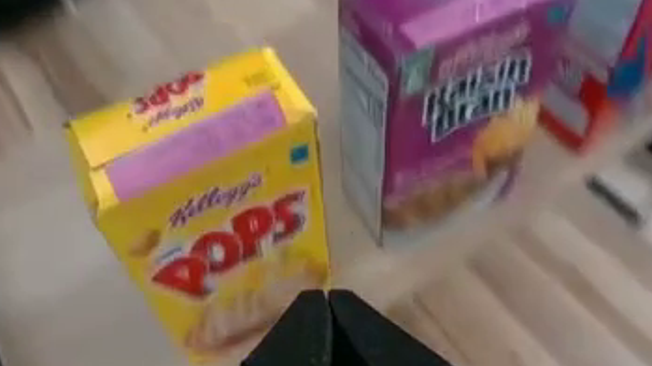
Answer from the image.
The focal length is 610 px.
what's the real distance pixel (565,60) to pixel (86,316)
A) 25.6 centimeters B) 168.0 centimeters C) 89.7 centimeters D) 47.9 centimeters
A
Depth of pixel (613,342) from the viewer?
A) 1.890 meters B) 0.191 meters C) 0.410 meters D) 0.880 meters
C
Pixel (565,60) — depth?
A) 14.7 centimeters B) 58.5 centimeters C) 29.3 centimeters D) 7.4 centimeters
C
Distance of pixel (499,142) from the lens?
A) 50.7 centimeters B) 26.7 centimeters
B
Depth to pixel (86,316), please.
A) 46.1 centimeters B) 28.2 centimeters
B
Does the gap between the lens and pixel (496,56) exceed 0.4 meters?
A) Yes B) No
B
